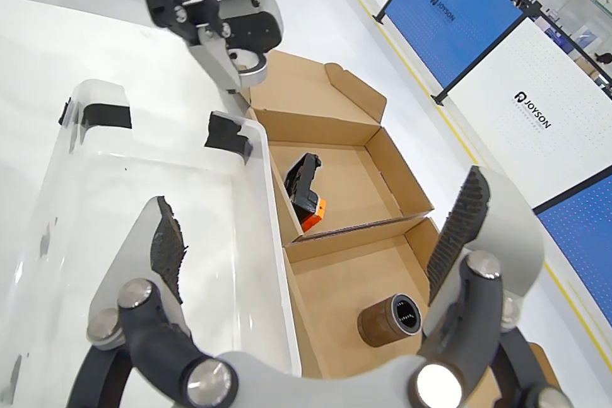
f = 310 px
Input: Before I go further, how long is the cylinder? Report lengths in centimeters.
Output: around 8.3cm
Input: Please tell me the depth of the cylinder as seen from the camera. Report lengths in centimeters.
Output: Depth: 36.5cm.
